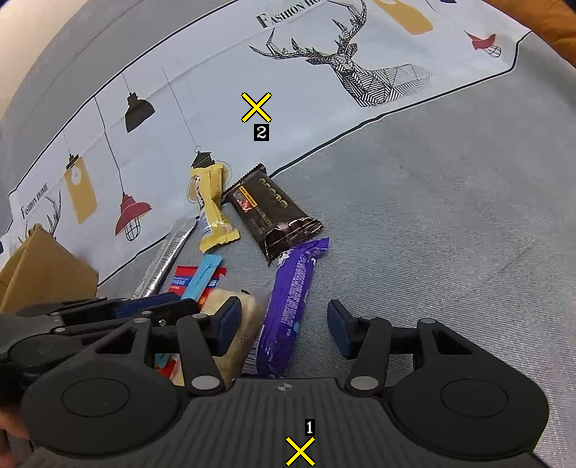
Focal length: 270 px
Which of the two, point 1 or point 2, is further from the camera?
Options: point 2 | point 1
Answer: point 2
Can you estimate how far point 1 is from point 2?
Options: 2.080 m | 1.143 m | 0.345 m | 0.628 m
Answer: 0.345 m
